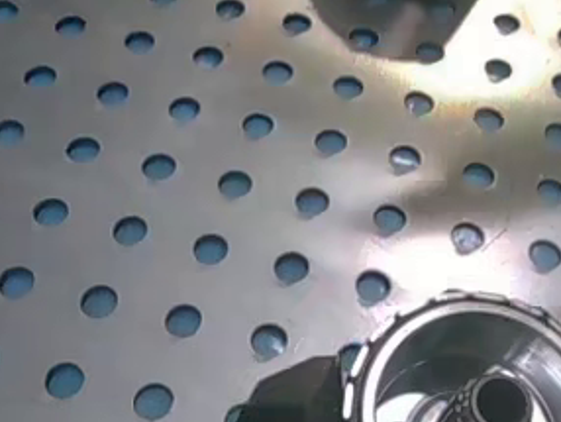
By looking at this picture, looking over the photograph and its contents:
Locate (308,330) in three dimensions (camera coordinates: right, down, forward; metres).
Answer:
(0.005, 0.021, 0.131)

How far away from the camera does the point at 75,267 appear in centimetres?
14.0

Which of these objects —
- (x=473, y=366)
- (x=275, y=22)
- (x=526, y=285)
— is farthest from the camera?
(x=275, y=22)

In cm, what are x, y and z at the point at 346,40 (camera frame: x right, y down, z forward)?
(1.5, -3.7, 17.4)

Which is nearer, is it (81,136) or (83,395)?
(83,395)

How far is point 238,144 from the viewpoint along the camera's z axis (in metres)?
0.156

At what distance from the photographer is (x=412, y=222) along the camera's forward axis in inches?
5.72

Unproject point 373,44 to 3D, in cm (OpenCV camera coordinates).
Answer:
(2.1, -3.7, 17.5)

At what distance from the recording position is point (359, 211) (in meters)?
0.147

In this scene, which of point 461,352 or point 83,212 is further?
point 83,212

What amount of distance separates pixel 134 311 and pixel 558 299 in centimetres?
7.5

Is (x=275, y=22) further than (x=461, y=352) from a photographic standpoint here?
Yes

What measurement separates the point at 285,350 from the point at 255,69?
6.6 cm

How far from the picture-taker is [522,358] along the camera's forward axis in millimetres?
108

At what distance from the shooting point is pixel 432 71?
16.9 centimetres

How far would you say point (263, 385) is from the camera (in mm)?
101

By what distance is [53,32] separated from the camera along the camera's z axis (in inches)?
6.89

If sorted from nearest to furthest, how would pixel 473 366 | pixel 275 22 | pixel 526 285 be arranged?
1. pixel 473 366
2. pixel 526 285
3. pixel 275 22

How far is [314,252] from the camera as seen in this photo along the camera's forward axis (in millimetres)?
141

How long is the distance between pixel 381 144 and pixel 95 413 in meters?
0.075

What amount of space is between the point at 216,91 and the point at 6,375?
0.230 feet

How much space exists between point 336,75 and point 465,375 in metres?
0.080

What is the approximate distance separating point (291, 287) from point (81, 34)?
0.251 feet
